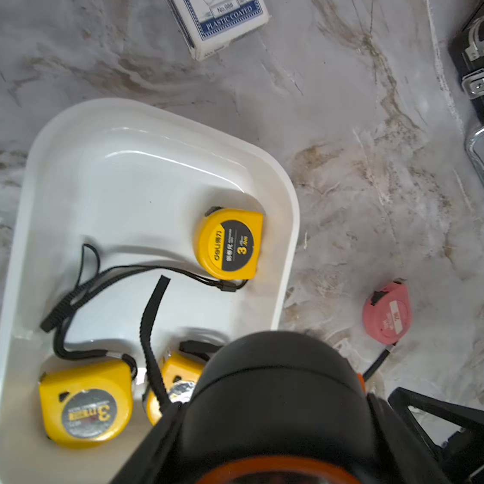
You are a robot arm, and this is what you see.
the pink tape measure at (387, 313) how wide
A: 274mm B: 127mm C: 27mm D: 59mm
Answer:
D
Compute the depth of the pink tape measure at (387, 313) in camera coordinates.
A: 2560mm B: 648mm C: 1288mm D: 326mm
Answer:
D
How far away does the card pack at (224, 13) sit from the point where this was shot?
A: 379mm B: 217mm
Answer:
B
